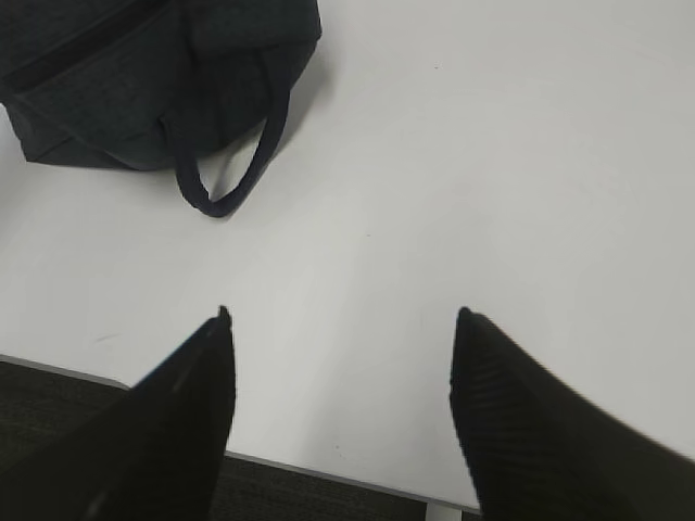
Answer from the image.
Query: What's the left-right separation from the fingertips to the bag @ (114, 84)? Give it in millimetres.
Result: left 131 millimetres
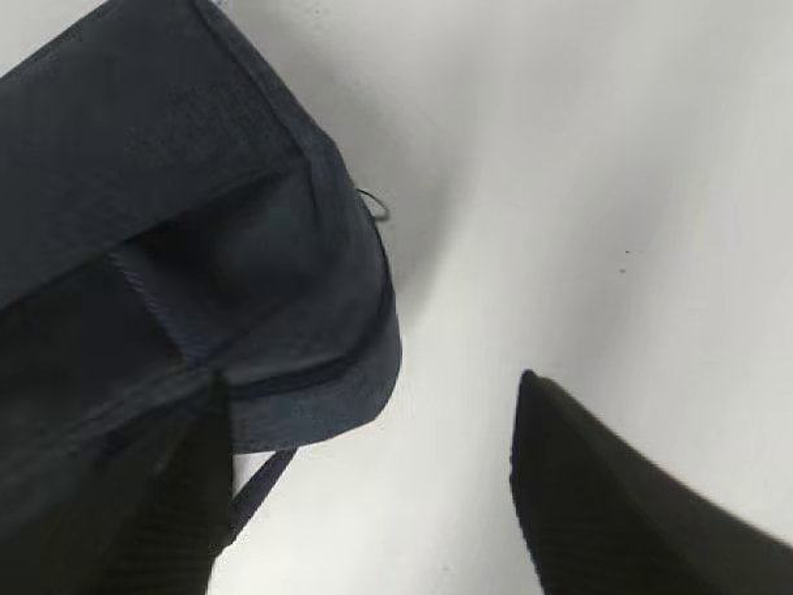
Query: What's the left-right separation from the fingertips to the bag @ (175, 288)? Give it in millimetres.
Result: left 62 millimetres
